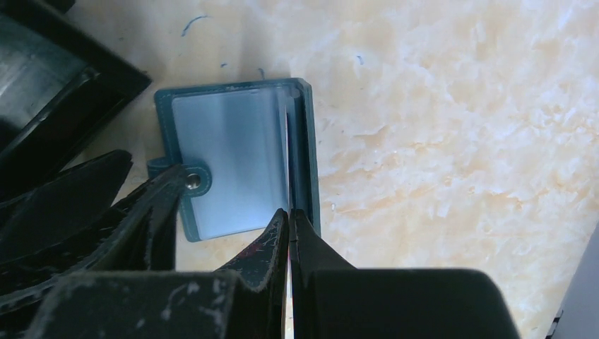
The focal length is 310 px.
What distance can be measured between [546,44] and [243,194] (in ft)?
0.868

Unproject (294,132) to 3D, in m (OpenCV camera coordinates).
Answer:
(-0.003, -0.022, 0.176)

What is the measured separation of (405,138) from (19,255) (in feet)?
0.782

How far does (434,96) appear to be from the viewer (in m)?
0.231

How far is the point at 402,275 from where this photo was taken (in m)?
0.033

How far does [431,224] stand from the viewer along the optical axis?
0.271 m

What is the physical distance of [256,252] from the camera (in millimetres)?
90

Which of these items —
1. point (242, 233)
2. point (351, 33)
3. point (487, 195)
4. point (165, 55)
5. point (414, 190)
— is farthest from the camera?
point (487, 195)

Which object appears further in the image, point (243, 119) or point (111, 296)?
point (243, 119)

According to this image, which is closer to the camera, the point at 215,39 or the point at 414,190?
the point at 215,39

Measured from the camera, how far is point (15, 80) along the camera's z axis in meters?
0.163

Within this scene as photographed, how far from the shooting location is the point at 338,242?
251 mm

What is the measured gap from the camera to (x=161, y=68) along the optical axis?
179 millimetres

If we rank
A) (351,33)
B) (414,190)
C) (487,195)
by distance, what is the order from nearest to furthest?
(351,33) → (414,190) → (487,195)

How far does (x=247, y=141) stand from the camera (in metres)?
0.194

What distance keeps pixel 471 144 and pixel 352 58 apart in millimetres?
129

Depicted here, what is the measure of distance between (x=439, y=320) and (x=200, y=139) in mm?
181

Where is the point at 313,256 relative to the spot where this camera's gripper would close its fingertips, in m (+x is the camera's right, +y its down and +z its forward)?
(0.008, 0.004, -0.062)

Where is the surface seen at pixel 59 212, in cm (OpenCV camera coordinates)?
(-11.8, 2.0, 14.9)

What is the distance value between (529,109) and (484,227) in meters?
0.113

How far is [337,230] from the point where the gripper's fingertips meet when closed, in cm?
10.8

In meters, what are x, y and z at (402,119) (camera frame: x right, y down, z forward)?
(0.078, -0.039, 0.230)

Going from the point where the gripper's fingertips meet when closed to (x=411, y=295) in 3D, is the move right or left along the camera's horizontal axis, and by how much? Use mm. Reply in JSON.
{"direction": "right", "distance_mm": 16}

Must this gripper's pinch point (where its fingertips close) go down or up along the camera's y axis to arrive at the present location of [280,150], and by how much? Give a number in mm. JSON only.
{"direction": "up", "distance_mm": 34}

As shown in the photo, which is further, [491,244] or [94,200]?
[491,244]

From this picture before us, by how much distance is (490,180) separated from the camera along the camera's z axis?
0.892 ft
